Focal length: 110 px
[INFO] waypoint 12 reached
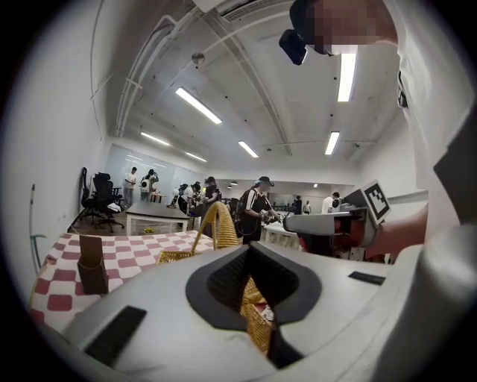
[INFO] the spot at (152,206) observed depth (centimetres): 149
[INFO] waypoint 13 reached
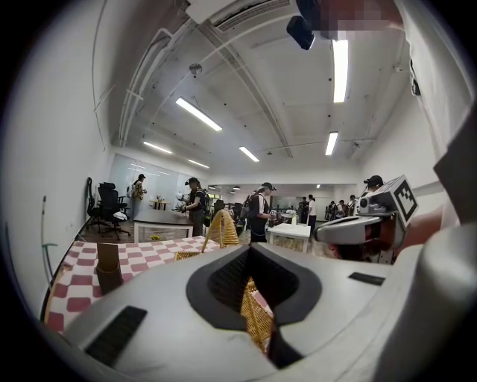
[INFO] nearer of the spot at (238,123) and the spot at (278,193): spot at (238,123)
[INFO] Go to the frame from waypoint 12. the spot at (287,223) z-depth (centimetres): 17
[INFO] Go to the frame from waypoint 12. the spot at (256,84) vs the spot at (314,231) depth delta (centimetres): 161
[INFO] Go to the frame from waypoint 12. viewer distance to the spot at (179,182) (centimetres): 507
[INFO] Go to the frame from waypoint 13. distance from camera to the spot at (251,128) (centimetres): 348
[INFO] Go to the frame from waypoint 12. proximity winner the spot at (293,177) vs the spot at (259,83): spot at (259,83)
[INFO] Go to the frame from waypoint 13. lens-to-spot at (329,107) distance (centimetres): 191
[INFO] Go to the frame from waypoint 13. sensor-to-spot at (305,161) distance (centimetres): 444
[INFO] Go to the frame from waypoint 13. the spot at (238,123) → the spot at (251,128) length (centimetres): 46
